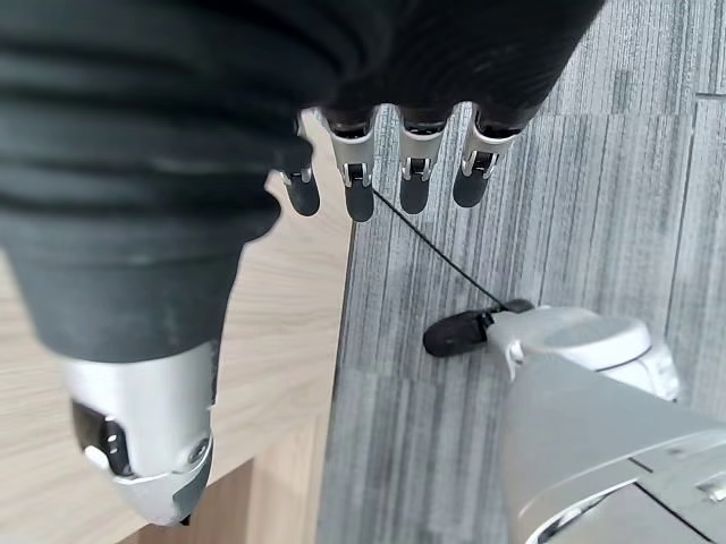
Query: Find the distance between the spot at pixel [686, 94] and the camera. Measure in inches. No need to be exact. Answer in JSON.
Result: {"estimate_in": 21}
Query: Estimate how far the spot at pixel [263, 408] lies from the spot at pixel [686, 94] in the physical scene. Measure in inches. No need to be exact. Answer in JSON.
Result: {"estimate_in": 30}
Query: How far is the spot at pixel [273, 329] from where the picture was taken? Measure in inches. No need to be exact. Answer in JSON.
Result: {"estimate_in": 16}
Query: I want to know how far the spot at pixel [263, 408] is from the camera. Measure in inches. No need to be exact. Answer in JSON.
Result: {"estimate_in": 16}
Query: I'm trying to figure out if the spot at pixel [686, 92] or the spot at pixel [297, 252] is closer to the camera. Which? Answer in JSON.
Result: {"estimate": "spot at pixel [297, 252]"}
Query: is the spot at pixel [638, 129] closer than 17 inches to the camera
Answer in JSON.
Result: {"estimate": false}
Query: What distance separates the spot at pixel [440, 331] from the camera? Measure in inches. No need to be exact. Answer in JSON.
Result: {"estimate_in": 24}
